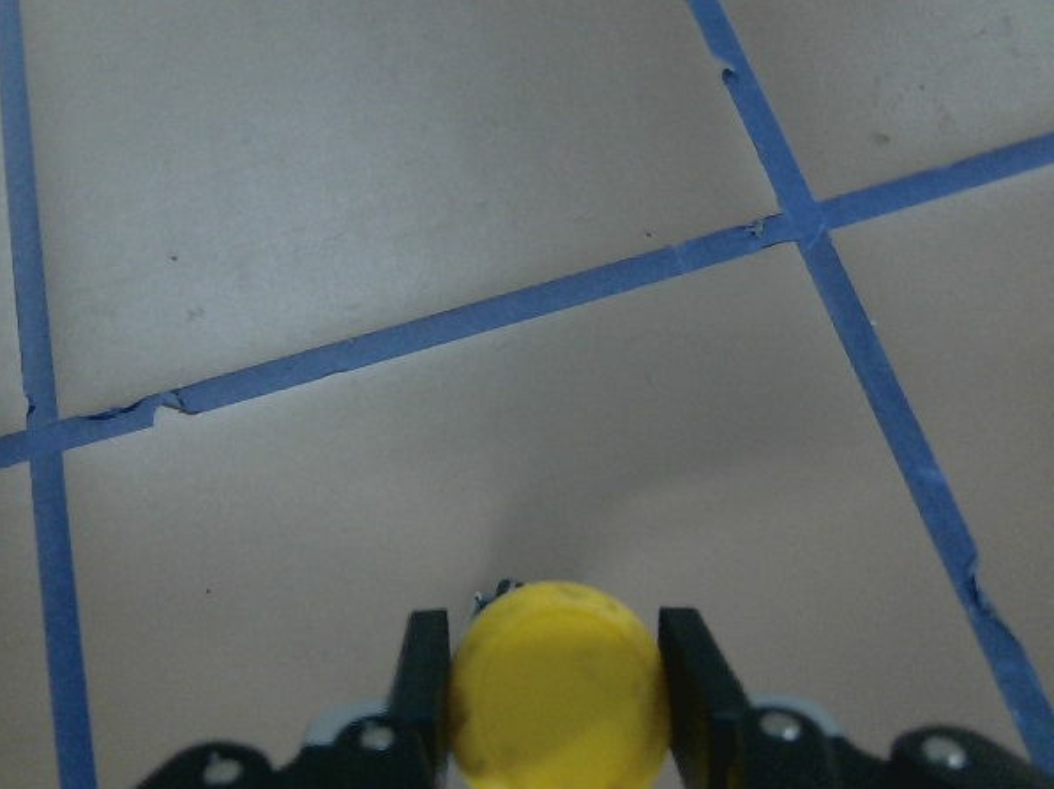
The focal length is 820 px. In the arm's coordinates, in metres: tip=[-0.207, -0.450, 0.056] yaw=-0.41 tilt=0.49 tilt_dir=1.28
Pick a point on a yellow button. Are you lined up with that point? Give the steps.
Yellow button: at (557, 703)
Going straight down, the gripper lands at: (553, 663)
Gap right in the image: about 0.001 m
Gap up in the image: about -0.007 m
Image right, in the arm's axes = (cos(yaw), sin(yaw)) = (cos(-0.41), sin(-0.41)) = (0.917, -0.399)
Image up, in the arm's axes = (-sin(yaw), cos(yaw)) = (0.399, 0.917)
Move = gap right * image right + gap up * image up = 0.001 * (0.917, -0.399) + (-0.007) * (0.399, 0.917) = (-0.002, -0.007) m
Target = tip + move = (-0.207, -0.450) + (-0.002, -0.007) = (-0.209, -0.457) m
Distance to move = sqrt((-0.002)^2 + (-0.007)^2) = 0.007 m
Lined up (within 0.02 m)? 0.007 < 0.02, so yes
